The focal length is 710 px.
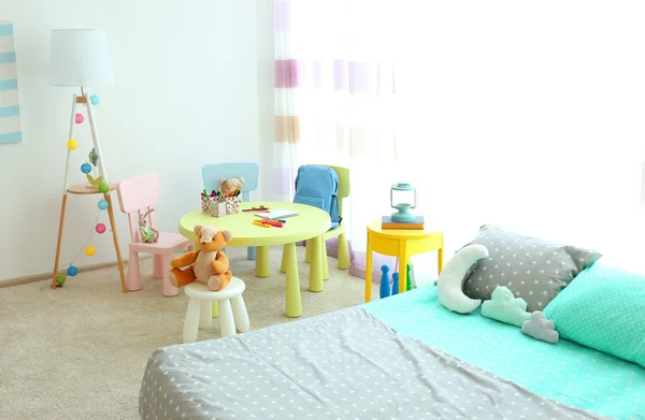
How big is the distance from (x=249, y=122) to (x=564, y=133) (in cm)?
253

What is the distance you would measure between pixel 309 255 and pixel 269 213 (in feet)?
2.22

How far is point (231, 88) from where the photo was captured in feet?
16.2

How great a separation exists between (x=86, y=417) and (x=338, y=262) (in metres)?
2.11

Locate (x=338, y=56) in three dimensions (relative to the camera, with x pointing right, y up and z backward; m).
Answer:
(0.10, 0.96, -4.42)

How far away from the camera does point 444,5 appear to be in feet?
11.8

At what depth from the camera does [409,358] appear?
2.27 meters

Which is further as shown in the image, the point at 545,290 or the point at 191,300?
the point at 191,300

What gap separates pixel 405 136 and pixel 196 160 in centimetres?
160

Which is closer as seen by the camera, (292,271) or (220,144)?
(292,271)

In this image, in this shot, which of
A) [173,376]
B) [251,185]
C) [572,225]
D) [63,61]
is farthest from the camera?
[251,185]

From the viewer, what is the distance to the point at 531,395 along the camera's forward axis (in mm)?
2010

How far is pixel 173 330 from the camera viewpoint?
349 centimetres

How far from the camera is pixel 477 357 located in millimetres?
2285

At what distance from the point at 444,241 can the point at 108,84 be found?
205 cm

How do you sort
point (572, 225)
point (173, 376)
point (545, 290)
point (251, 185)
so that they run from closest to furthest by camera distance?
1. point (173, 376)
2. point (545, 290)
3. point (572, 225)
4. point (251, 185)

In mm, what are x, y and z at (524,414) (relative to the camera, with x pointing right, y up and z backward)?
(545, -552, -1922)

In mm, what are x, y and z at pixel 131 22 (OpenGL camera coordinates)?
(-1197, 1180, -4457)

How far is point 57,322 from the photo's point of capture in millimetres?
3623

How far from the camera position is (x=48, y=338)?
3.41 meters

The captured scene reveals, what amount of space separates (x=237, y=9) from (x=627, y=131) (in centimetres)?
292

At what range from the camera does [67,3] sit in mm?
4215

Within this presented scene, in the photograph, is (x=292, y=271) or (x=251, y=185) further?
(x=251, y=185)
